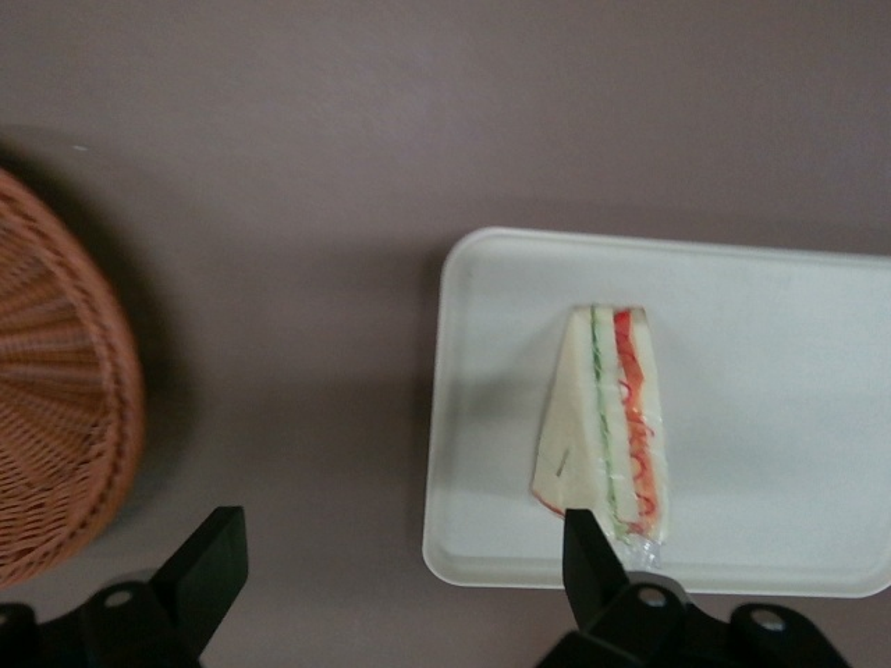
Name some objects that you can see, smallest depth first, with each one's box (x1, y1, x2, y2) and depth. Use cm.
- wrapped sandwich: [532, 305, 668, 568]; 30.5 cm
- brown wicker basket: [0, 170, 145, 589]; 34.8 cm
- white plastic tray: [423, 228, 891, 597]; 37.6 cm

